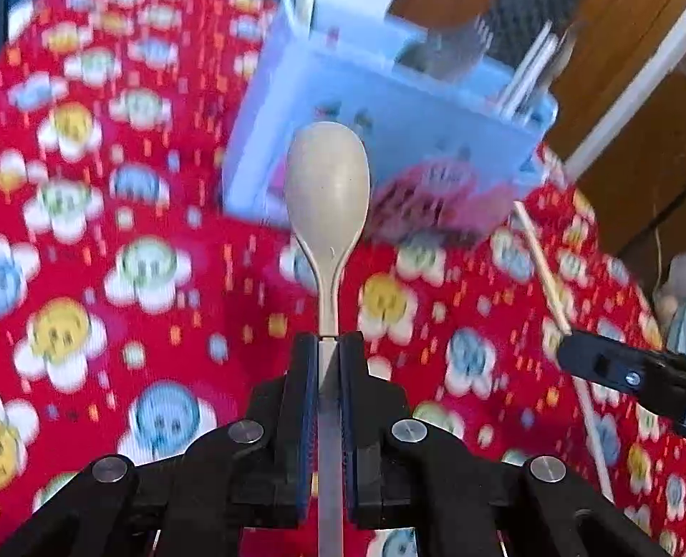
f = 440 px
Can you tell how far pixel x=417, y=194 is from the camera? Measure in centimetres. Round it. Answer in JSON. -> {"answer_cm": 23}
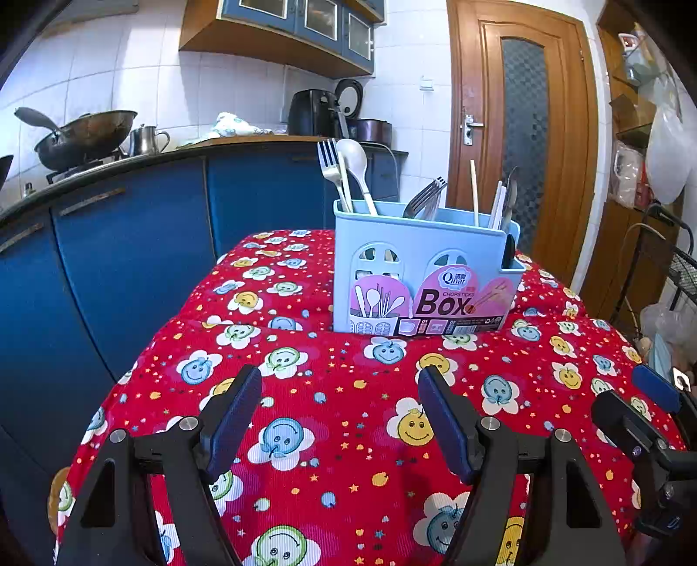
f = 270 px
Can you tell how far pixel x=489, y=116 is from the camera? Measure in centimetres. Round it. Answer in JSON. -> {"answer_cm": 102}
